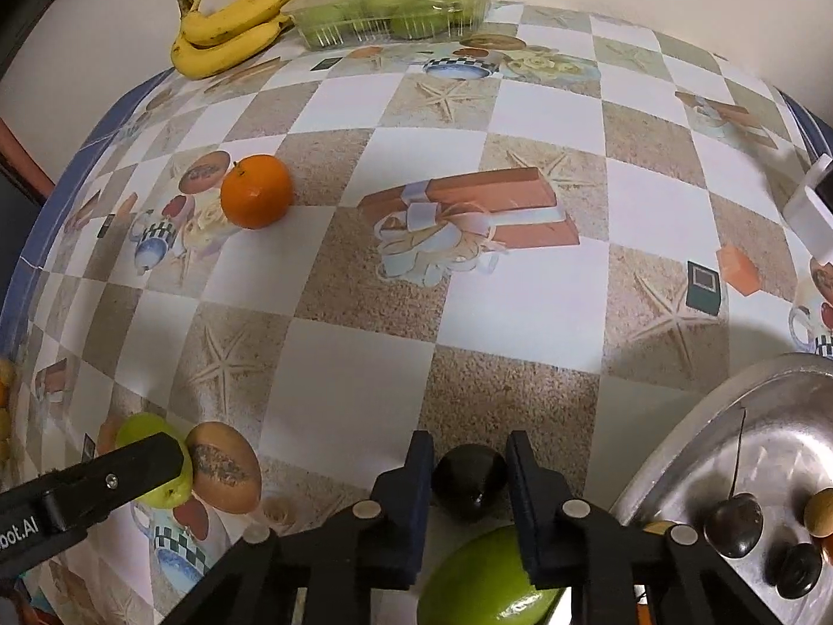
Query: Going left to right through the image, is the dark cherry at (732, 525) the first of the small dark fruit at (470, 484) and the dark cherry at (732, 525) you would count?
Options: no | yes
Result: no
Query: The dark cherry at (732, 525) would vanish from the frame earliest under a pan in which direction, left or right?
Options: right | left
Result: left
